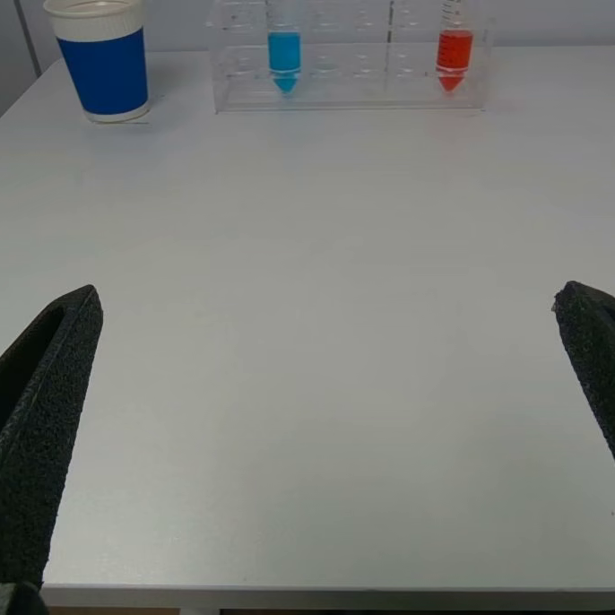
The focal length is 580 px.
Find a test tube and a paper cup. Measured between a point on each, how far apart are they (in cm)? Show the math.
Test tube: at (285, 32), depth ≈ 49.6 cm
Paper cup: at (118, 86), depth ≈ 50.2 cm
Gap in the image plane ≈ 15.2 cm
Depth gap = 50.2 − 49.6 = 0.6 cm
Total distance = √(gap in the image plane² + depth gap²) = √(15.2² + 0.6²) = 15.2 cm
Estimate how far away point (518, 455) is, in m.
0.25
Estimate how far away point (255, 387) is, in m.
0.29
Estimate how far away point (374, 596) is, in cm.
21.3
